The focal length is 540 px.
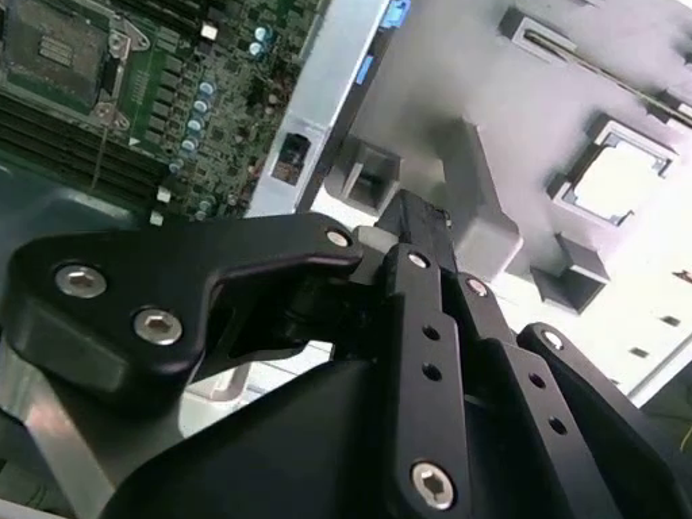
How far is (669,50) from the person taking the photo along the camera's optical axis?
31.0cm

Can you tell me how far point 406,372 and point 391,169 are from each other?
285 mm

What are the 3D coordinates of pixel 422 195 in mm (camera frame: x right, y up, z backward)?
(55, 46, -379)

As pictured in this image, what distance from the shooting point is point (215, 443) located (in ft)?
0.214

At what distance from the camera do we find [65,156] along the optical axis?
0.370 metres

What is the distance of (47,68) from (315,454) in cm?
35.3

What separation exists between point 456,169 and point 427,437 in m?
0.259

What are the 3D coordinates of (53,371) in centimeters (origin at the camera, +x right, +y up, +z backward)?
(-3.7, -1.4, -7.0)

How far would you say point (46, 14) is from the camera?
1.048ft

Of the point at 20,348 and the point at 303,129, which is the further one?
the point at 303,129

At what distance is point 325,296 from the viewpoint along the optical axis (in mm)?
108

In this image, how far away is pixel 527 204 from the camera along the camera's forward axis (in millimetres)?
374

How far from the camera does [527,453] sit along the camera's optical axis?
0.077 m

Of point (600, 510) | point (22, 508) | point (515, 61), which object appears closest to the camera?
point (600, 510)

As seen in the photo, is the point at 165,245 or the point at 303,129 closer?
the point at 165,245

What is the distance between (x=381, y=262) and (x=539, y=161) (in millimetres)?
272

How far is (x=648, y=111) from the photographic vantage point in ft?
1.081

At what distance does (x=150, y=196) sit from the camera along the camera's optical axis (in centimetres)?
38.0

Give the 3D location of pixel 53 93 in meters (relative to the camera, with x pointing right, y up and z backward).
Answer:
(-0.186, 0.105, -0.346)

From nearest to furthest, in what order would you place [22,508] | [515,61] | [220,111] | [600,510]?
[600,510], [515,61], [220,111], [22,508]

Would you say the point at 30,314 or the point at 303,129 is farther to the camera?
the point at 303,129

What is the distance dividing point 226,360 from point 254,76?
266 millimetres

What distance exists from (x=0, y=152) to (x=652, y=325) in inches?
20.03
